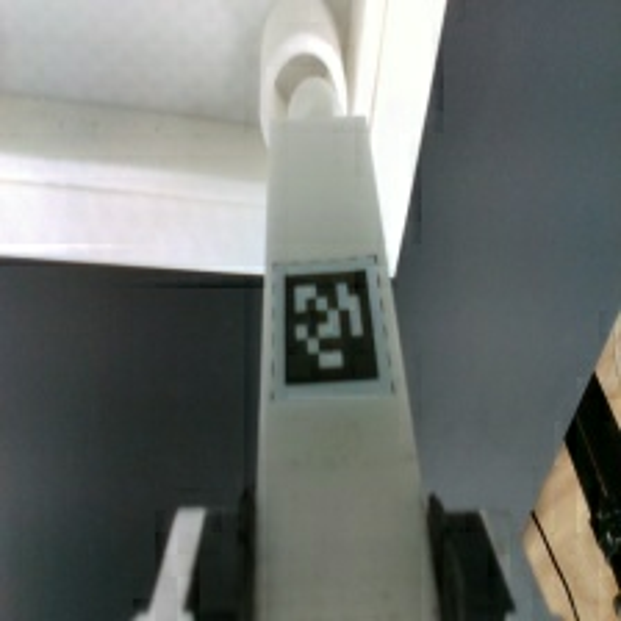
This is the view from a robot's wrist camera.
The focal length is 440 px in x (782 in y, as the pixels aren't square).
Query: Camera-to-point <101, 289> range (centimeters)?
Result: 22.5 centimeters
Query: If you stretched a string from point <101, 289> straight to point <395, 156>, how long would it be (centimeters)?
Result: 15.2 centimeters
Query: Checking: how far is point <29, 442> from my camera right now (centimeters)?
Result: 26.1 centimeters
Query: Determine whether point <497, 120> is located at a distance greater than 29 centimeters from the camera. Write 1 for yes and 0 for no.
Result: 0
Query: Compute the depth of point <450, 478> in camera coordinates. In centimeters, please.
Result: 31.2 centimeters
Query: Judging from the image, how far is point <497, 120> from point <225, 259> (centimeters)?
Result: 13.2 centimeters
